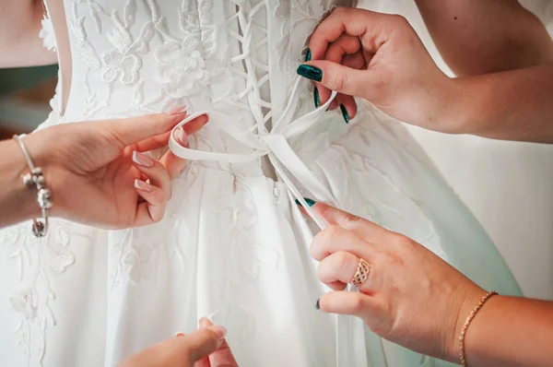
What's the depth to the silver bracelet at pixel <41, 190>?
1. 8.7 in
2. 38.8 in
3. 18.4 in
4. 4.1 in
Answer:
3
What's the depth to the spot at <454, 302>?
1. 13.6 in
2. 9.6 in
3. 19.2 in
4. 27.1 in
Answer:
3
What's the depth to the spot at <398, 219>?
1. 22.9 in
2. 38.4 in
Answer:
1
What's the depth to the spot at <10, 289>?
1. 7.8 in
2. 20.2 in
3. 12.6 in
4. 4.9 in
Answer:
2
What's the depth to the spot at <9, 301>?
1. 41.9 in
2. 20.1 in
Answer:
2
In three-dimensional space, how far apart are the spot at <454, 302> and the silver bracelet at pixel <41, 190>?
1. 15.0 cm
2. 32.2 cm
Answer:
2
